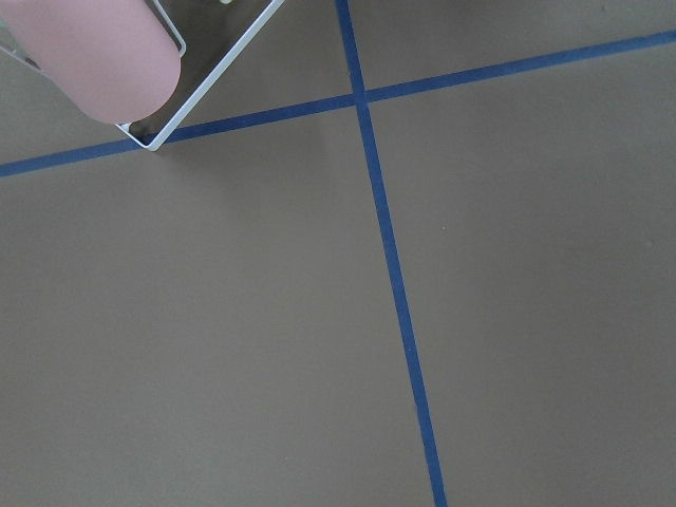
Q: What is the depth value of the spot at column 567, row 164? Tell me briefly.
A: 39.1 centimeters, roughly.
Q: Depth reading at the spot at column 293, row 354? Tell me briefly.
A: Approximately 39.4 centimeters.
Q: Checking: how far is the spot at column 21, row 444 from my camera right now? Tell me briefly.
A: Estimated at 39.5 centimeters.
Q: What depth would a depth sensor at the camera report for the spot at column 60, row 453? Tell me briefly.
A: 39.5 centimeters or so.
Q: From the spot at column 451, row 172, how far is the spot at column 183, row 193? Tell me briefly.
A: Roughly 21.4 centimeters in a straight line.
